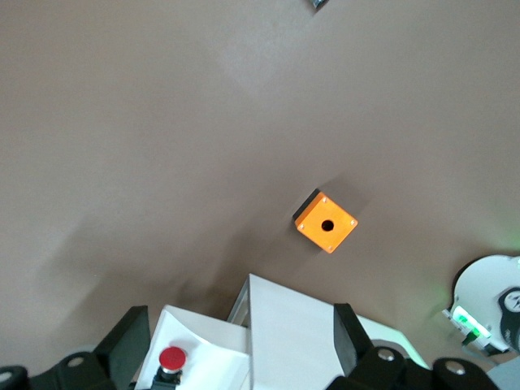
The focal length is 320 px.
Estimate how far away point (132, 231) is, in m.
0.589
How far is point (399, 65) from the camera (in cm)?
52.6
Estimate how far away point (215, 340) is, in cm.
41.2
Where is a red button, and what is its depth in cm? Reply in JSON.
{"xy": [172, 359], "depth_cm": 44.7}
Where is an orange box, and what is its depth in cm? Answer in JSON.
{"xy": [322, 221], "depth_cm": 52.9}
